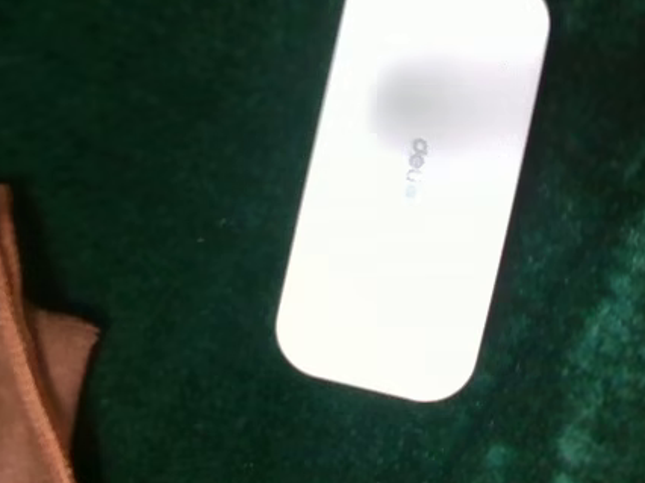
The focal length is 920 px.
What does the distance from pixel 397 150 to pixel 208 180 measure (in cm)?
6.0

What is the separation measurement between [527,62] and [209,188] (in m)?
0.104

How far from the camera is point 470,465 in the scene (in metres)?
0.296

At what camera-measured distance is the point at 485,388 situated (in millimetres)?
294

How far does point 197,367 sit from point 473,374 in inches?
3.44

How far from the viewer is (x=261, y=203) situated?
286mm

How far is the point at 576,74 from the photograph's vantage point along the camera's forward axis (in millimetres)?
283

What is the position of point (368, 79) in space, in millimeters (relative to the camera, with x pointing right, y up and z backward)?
(14, 48, -274)

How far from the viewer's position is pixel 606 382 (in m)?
0.292

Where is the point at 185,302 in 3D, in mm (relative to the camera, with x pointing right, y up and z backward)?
(-44, -19, -291)

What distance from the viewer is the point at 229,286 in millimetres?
290

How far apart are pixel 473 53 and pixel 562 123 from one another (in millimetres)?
37

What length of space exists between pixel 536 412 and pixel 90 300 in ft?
0.477

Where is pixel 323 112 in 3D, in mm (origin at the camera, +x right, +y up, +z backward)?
(0, 39, -276)

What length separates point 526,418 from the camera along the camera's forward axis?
0.294 metres

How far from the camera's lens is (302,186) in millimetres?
284

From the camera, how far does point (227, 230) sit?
0.944 feet

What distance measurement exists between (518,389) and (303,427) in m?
0.069
